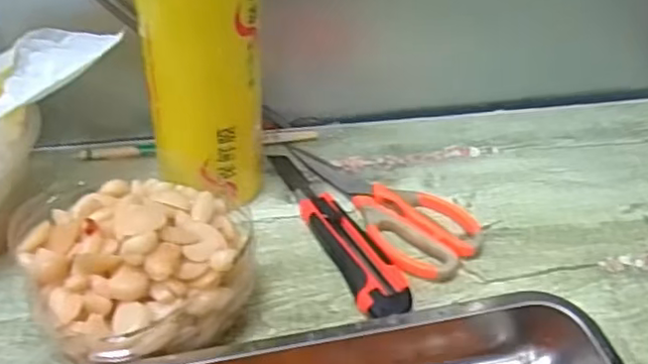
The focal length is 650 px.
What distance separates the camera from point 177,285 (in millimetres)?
403

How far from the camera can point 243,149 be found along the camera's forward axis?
52.9cm

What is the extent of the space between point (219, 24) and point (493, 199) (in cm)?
29.2

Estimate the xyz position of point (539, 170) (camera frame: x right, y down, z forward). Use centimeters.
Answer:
(20.8, -1.1, 62.3)

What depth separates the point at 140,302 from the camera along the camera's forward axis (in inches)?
15.96

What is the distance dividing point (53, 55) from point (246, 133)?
0.153 metres

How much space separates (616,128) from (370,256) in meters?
0.346

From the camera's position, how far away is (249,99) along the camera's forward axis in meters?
0.499

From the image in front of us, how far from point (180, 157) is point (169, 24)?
114 millimetres

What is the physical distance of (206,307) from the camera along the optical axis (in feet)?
1.358

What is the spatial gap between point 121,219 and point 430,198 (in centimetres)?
26.9

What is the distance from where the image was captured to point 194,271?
1.381ft

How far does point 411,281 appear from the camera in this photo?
0.503m

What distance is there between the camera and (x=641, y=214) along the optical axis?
586mm

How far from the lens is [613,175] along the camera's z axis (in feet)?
2.060

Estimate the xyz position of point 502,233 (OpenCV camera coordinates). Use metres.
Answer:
(0.154, 0.045, 0.555)

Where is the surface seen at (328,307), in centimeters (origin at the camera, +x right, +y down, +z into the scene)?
(0.4, 9.4, 48.4)

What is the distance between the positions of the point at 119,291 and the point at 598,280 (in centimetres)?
36.8
